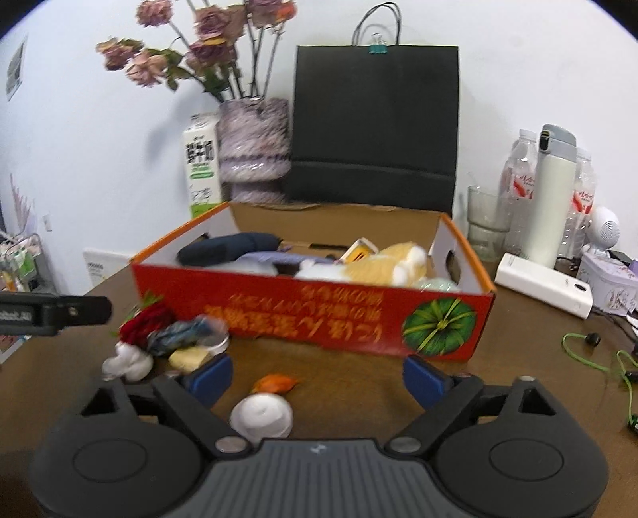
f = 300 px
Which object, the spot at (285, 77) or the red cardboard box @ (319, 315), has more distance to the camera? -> The spot at (285, 77)
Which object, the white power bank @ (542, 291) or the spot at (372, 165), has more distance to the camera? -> The spot at (372, 165)
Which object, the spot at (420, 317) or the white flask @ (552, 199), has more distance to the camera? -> The white flask @ (552, 199)
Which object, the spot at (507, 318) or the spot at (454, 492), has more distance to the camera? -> The spot at (507, 318)
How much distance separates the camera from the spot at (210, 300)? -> 24.5 centimetres
